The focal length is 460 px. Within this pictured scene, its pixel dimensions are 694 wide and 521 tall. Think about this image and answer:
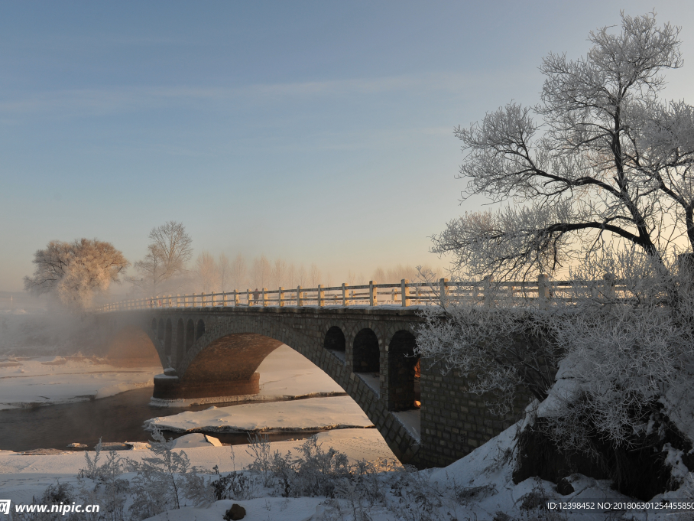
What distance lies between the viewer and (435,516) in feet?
24.5

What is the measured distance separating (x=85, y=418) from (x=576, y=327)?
2422 cm

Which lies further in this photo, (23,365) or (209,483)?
(23,365)

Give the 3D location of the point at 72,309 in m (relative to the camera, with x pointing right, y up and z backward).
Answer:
(-31.17, -5.58, -51.20)

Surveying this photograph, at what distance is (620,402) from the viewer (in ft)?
23.7

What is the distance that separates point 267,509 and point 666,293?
7.12 m

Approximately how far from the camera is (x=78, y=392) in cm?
2949

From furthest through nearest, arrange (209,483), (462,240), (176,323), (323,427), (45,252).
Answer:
1. (45,252)
2. (176,323)
3. (323,427)
4. (462,240)
5. (209,483)

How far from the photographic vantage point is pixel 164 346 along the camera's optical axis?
36.4m

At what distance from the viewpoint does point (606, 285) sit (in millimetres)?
7933

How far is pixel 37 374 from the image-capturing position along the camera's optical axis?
116ft

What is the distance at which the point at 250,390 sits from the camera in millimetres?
32441

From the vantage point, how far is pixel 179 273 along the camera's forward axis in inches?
2194

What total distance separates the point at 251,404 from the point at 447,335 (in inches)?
784

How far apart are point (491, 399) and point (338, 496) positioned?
4445mm

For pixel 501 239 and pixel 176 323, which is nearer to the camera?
pixel 501 239

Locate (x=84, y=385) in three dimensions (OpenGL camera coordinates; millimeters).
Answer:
(-18550, -8863, -31830)

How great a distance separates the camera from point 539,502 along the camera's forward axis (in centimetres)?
745

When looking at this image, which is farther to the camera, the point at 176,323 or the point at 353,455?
the point at 176,323

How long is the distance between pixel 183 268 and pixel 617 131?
52.3 metres

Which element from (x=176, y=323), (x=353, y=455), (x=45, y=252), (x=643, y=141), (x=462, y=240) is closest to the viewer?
(x=643, y=141)

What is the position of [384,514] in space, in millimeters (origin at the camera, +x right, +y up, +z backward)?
(566, -3916, -7131)

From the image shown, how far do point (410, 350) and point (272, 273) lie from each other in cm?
6536
